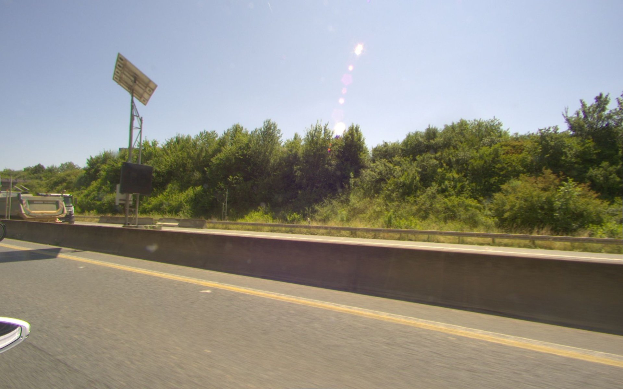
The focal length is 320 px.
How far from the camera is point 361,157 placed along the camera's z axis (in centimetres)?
3797

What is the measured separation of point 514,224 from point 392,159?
50.0 ft

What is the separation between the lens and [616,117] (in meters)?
26.0

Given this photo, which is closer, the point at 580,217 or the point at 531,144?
the point at 580,217

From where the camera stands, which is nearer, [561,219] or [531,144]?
[561,219]

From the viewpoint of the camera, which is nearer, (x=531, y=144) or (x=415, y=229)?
(x=415, y=229)

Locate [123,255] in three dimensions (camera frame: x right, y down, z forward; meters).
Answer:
(-5.54, 1.57, 9.34)

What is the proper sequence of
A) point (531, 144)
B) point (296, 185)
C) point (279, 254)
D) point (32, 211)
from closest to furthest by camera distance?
point (279, 254) → point (32, 211) → point (531, 144) → point (296, 185)

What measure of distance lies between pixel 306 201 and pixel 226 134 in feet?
72.7

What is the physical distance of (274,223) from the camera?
2991 centimetres

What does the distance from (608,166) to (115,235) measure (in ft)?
103

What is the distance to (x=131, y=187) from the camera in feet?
38.7

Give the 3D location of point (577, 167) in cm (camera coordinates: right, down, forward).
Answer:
(2026, -246, 2427)

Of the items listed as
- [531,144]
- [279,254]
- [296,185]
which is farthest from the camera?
[296,185]

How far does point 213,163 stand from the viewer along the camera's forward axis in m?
46.0

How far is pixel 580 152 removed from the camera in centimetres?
2512

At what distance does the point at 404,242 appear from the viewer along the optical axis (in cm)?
2177

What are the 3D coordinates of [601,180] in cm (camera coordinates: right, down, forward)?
(2104, -138, 2312)

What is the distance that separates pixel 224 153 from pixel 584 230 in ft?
124

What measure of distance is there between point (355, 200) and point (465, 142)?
12.8 meters

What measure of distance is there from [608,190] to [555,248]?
9594 millimetres

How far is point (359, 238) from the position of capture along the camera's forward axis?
2446 cm

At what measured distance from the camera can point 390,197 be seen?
3153 centimetres
